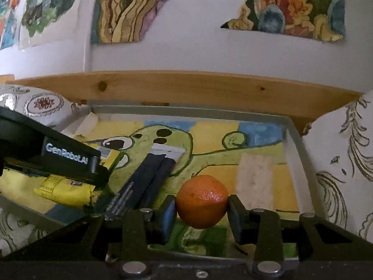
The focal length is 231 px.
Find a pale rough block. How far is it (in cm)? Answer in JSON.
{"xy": [256, 180], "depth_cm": 20.8}
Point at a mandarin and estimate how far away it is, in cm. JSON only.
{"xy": [202, 200], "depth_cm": 13.2}
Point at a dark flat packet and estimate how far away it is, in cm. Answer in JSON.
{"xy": [144, 183], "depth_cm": 23.1}
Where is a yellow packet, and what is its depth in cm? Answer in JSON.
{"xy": [64, 192], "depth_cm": 16.4}
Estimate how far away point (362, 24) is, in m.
0.324
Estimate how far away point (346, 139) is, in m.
0.217
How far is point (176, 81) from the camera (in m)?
0.365
